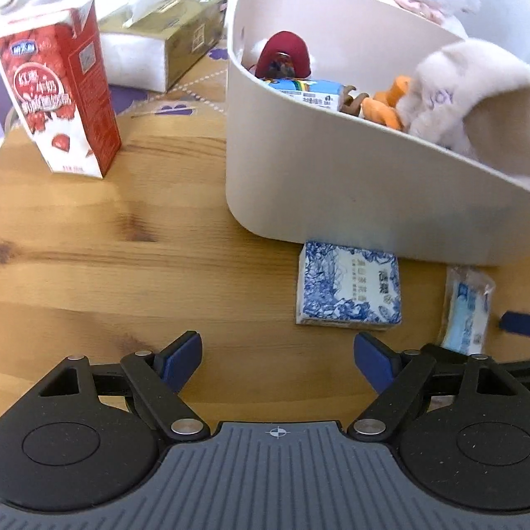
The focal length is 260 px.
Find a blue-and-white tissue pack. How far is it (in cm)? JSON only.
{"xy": [348, 290], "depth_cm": 14.2}
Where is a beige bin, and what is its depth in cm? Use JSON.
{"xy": [362, 190], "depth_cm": 10.6}
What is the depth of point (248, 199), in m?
0.127
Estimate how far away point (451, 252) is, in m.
0.152
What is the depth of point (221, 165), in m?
0.168
